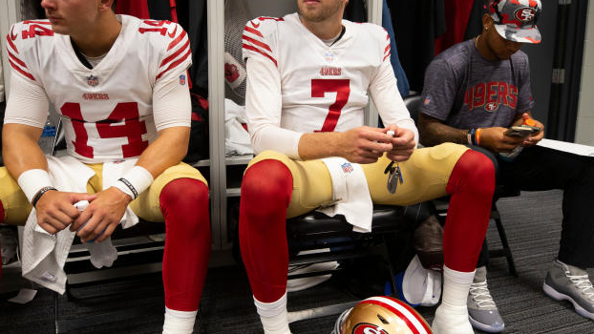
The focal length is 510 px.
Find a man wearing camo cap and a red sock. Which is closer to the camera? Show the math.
Man wearing camo cap: pixel (486, 121), depth: about 214.2 cm
Red sock: pixel (265, 228), depth: about 140.9 cm
Compare the depths: 140.9 < 214.2
Closer to the camera: red sock
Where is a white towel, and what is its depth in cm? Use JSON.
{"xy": [58, 244], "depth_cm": 148.7}
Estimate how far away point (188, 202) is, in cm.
143.8
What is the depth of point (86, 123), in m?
1.689
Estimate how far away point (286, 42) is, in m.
1.779
